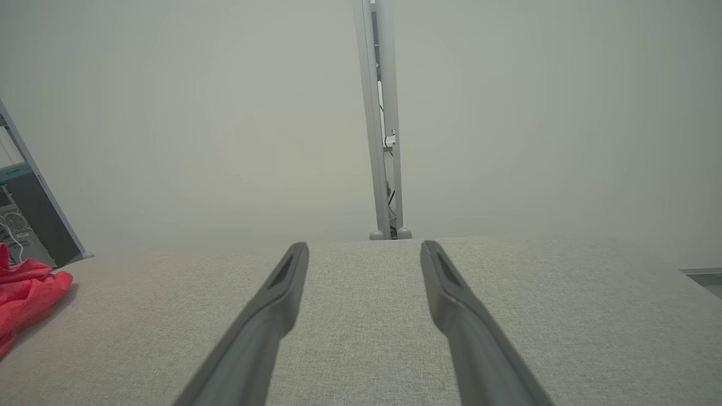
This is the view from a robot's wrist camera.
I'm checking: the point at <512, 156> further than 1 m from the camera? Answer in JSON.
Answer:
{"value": false}
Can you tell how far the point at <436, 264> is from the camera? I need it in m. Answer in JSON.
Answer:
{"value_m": 0.092}
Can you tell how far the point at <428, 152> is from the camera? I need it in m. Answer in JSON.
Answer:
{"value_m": 0.656}
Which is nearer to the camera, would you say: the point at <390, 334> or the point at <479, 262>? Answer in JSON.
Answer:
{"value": "point at <390, 334>"}
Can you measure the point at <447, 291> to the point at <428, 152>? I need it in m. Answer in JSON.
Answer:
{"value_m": 0.621}
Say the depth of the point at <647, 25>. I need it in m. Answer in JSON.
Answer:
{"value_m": 0.495}
